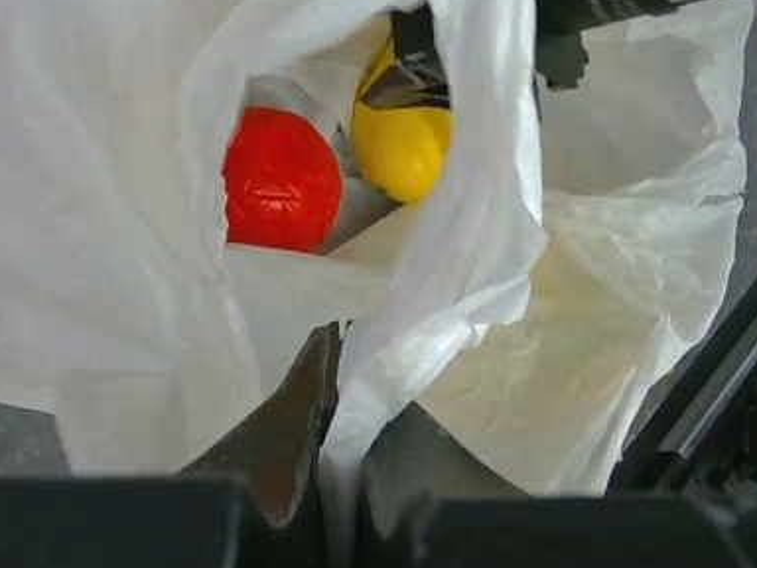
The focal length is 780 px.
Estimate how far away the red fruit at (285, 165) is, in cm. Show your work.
Real size ≈ 6.4 cm
Edge pixels: (276, 246), (291, 113)
Size in the image = √((291 − 276)² + (246 − 113)²) = 134 px
Distance = focal length × real size / size in the image = 780 × 6.4 / 134 = 37.3 cm
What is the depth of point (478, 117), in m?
0.116
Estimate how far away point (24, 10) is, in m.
0.214
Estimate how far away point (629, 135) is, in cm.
34.7
